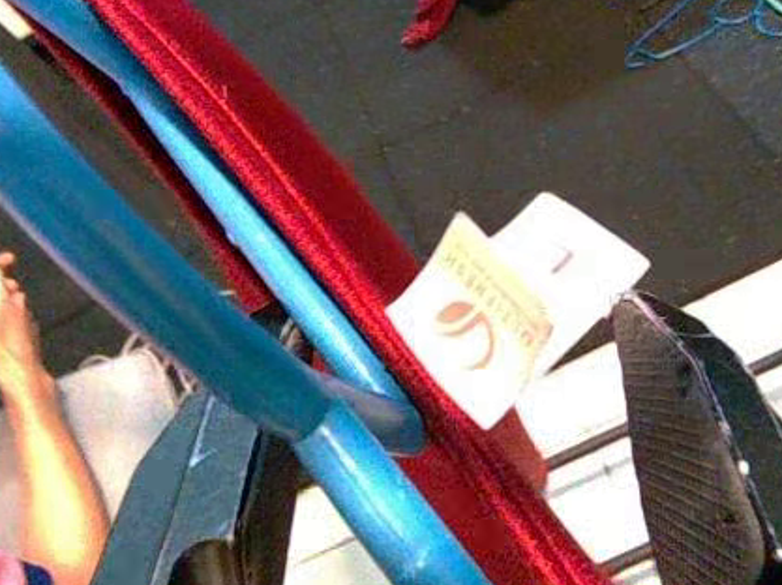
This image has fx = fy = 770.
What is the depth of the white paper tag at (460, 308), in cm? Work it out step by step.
Actual size ~ 2.1 cm
Edges: (423, 271), (530, 378)
Size in pixels = sqrt((530 - 423)**2 + (378 - 271)**2) = 151 px
Distance from the camera = focal length * actual size / size in pixels = 770 * 2.1 / 151 = 10.7 cm
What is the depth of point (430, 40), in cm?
134.9
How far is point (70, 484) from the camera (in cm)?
66.0
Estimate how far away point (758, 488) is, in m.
0.071
